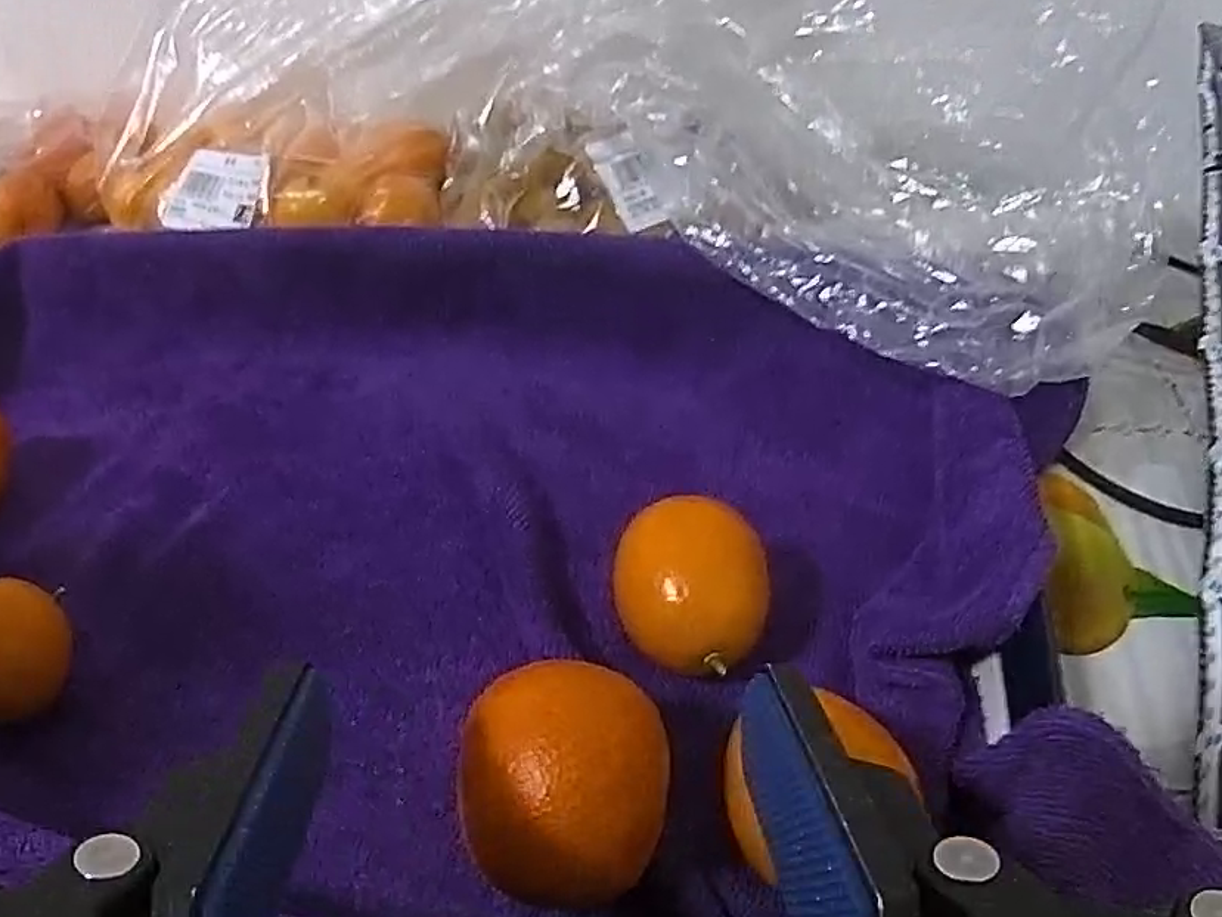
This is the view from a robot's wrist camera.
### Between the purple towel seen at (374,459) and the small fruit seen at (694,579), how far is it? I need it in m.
Straight-line distance, the small fruit seen at (694,579) to the purple towel seen at (374,459): 0.10 m.

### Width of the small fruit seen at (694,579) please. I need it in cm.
The true width of the small fruit seen at (694,579) is 3 cm.

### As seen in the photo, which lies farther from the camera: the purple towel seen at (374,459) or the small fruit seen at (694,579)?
As for the purple towel seen at (374,459) and the small fruit seen at (694,579), the farther away is the purple towel.

